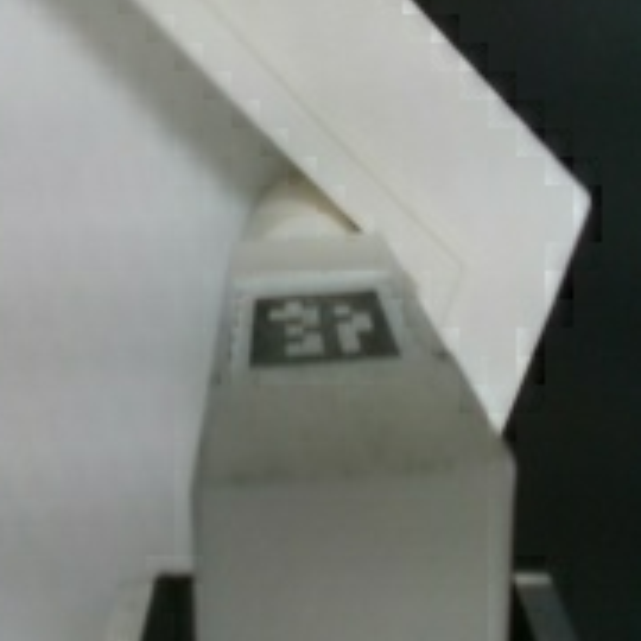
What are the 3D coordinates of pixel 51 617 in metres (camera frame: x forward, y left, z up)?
(0.160, 0.078, -0.048)

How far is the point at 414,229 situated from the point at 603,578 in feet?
0.335

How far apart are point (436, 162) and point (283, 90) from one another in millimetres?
34

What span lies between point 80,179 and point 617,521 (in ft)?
0.534

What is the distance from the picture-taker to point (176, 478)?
155mm

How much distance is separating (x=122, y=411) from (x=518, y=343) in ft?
0.332

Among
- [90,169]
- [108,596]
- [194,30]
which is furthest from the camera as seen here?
[108,596]

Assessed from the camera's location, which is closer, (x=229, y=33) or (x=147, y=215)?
(x=229, y=33)

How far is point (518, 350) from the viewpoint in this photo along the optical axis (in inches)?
5.18

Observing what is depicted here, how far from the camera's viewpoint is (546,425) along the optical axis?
166 millimetres

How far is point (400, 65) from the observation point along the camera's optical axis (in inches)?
4.61

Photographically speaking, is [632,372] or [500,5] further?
[632,372]

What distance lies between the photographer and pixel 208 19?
111 millimetres

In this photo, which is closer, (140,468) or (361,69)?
(361,69)

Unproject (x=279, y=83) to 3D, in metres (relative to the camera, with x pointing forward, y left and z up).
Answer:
(0.114, 0.008, 0.027)

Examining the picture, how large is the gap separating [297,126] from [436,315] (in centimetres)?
3.9

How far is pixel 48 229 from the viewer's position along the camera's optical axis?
140mm

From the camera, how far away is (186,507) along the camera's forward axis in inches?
6.17

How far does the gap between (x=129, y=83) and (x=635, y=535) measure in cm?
16.3

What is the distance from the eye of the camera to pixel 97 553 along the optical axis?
6.20 inches

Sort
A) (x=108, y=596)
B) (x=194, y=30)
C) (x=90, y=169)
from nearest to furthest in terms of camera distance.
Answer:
1. (x=194, y=30)
2. (x=90, y=169)
3. (x=108, y=596)

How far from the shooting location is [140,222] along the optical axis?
142 millimetres

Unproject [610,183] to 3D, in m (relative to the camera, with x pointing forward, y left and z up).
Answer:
(0.154, -0.077, 0.021)
